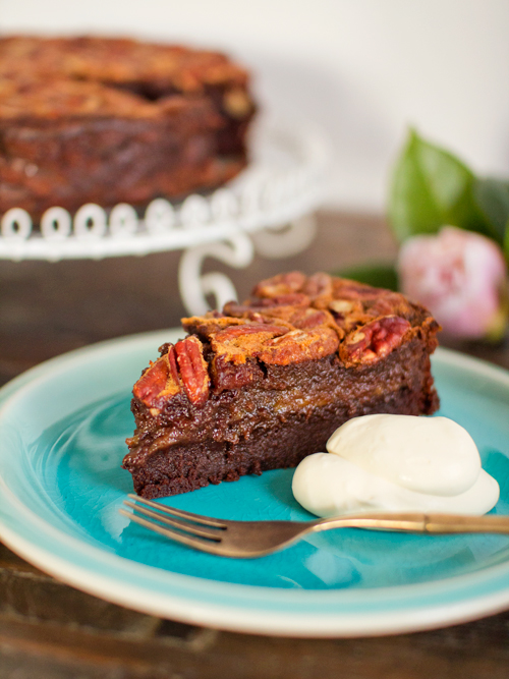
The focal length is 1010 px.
the dollop of whipped cream at pixel (396, 469) ↔ the fork tines at pixel (175, 522) distance = 66 mm
further back: the green leaf at pixel (432, 191) or the pecan half at pixel (374, 340) = The green leaf
the green leaf at pixel (432, 191) width (real) = 43 mm
approx. length of the dollop of whipped cream = 58 mm
